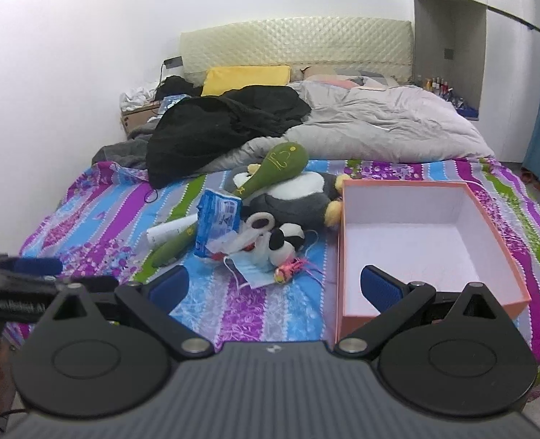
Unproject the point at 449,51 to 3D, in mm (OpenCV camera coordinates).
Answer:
(1456, -1336, 1493)

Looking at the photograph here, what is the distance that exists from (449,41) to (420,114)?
1281 mm

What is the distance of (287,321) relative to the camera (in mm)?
443

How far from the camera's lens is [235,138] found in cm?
82.1

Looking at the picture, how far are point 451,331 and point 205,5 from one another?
2372mm

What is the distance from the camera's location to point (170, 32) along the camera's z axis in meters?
1.732

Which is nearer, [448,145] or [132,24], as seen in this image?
[448,145]

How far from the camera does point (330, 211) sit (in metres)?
0.542

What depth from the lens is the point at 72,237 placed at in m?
0.665

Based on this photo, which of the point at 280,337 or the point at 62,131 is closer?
the point at 280,337

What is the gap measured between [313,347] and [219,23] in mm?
2299

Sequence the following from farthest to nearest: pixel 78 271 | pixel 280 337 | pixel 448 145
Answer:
pixel 448 145 → pixel 78 271 → pixel 280 337

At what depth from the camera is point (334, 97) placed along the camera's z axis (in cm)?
117.8

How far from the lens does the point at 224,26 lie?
1.644 m

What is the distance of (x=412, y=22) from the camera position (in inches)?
56.59

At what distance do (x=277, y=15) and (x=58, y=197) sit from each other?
1971 mm

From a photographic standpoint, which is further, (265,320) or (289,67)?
(289,67)

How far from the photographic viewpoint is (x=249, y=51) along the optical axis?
1.743 meters

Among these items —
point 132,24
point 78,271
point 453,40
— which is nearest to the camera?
point 78,271

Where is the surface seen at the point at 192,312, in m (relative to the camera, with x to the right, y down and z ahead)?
(-0.145, 0.175, 0.471)

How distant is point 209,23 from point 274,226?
77.16 inches

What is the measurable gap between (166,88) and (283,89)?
119.4 cm

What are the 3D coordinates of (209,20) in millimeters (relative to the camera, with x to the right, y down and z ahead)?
(-493, -1573, 1669)
